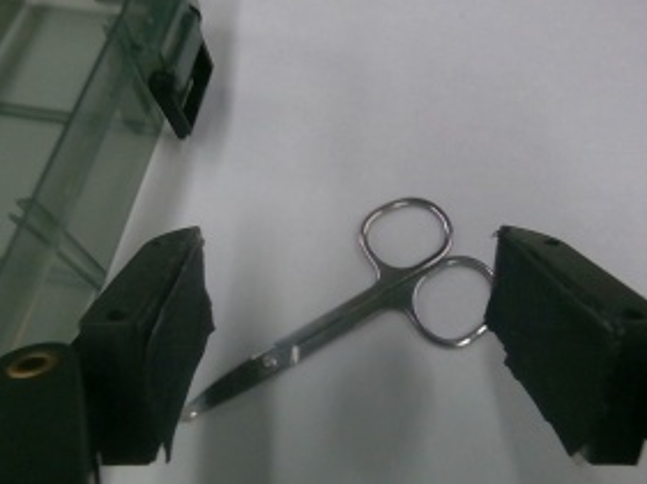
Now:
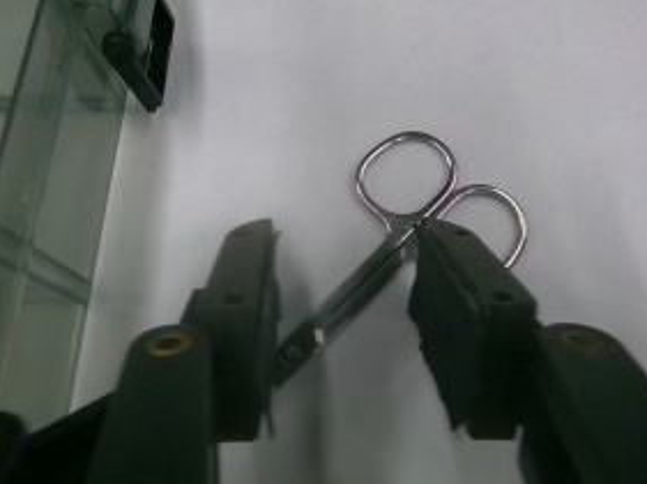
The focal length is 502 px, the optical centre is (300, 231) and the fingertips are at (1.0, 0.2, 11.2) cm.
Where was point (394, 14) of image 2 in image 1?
[404, 83]
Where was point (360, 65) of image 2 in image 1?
[373, 128]
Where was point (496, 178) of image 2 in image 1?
[484, 253]
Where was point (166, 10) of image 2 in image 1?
[207, 58]
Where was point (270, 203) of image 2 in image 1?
[267, 231]
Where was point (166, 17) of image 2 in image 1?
[207, 63]
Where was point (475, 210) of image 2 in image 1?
[462, 276]
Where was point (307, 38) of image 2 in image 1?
[326, 95]
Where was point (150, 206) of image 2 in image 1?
[168, 217]
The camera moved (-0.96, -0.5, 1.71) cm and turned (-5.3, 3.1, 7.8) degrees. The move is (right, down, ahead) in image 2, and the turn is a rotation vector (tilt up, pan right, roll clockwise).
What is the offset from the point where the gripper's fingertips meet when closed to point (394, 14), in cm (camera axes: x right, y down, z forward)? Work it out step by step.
Match in image 1: (404, 83)
Lens distortion: small
With the camera's turn undone = (404, 83) rotated by (5.3, -3.1, -7.8) degrees = (354, 21)
Disparity in x = 354 − 394 = -40 px
Pixels from centre = 354 − 300 = 54 px
Depth = (focal length × move right − pixels from centre × move ahead) / disparity = (502 × (-0.96) − 54 × 1.71) / (-40) = (-481.92 − 92.34) / (-40) = -574.26 / (-40) = 14.4 cm
Right of the camera = (x − centre x) × depth / focal length = (394 − 300) × 14.4 / 502 = 2.7 cm
Down from the camera = (y − centre y) × depth / focal length = (14 − 231) × 14.4 / 502 = -6.2 cm
Offset = (right, down, depth) − fingertips = (2.7, -6.2, 14.4) − (1.0, 0.2, 11.2) = (1.7, -6.4, 3.2) cm
Between the fingers? no
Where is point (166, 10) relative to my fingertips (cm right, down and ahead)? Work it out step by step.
Match in image 1: (207, 58)
Lens distortion: small
With the camera's turn undone = (207, 58) rotated by (5.3, -3.1, -7.8) degrees = (148, 19)
Disparity in x = 148 − 166 = -18 px
Pixels from centre = 148 − 300 = -152 px
Depth = (focal length × move right − pixels from centre × move ahead) / disparity = (502 × (-0.96) − (-152) × 1.71) / (-18) = (-481.92 − (-259.92)) / (-18) = -222 / (-18) = 12.3 cm
Right of the camera = (x − centre x) × depth / focal length = (166 − 300) × 12.3 / 502 = -3.3 cm
Down from the camera = (y − centre y) × depth / focal length = (10 − 231) × 12.3 / 502 = -5.4 cm
Offset = (right, down, depth) − fingertips = (-3.3, -5.4, 12.3) − (1.0, 0.2, 11.2) = (-4.3, -5.6, 1.1) cm
Between the fingers? no
